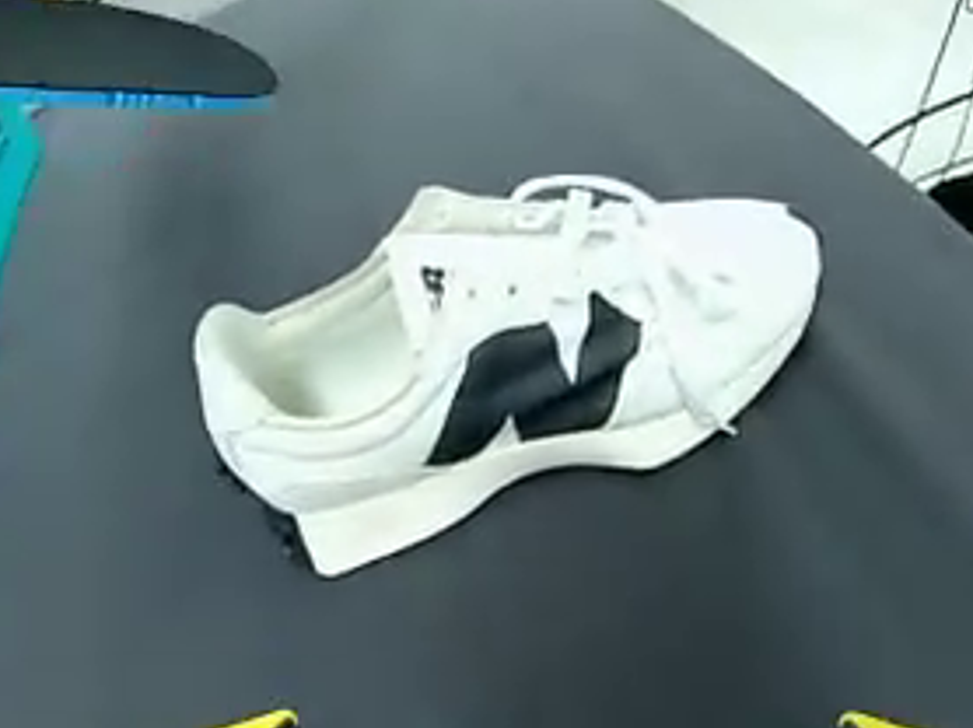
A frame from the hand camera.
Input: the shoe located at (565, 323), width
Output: 121 millimetres
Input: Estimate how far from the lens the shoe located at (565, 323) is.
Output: 285 millimetres
